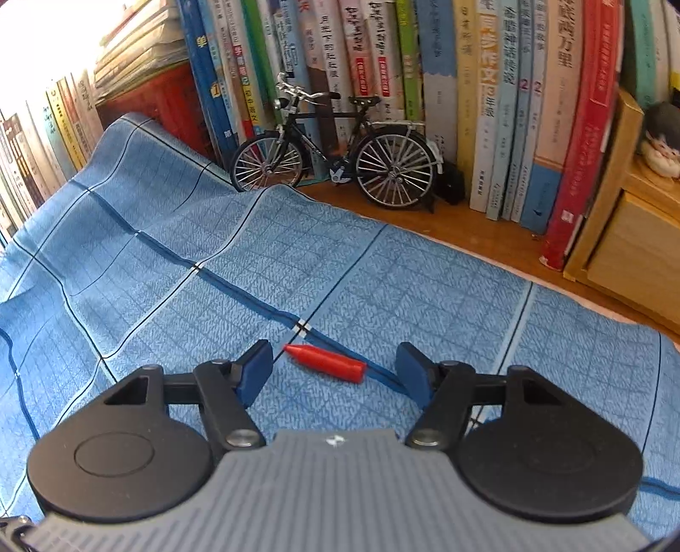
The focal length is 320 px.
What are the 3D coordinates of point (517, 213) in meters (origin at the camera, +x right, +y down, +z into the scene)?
(0.143, -0.047, 0.222)

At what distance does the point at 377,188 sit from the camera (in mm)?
248

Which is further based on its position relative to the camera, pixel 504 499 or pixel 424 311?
pixel 424 311

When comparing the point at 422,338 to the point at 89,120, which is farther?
the point at 89,120

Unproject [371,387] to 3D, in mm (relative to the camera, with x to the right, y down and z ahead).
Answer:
(17, 59, 153)

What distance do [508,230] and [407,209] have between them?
0.085 metres

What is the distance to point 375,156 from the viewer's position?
0.773 ft

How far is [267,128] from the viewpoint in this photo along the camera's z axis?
0.914 feet

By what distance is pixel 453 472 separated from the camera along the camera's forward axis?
1.80 inches

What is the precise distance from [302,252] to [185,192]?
170 millimetres

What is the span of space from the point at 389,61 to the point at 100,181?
32.5cm

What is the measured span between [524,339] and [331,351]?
0.110m

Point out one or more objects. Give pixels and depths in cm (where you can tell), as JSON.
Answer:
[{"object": "red cone-shaped cap", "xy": [325, 363], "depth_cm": 16.0}, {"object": "wooden shelf", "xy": [468, 238], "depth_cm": 22.3}, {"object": "small model bicycle", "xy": [336, 157], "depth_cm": 25.4}, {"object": "wooden box", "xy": [625, 238]}, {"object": "cloth", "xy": [213, 255], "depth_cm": 23.5}]

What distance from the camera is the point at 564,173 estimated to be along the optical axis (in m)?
0.160

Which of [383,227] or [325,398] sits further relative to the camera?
[383,227]

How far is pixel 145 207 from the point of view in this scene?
0.291 metres

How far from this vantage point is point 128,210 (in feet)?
0.944

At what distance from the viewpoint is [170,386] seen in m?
0.077
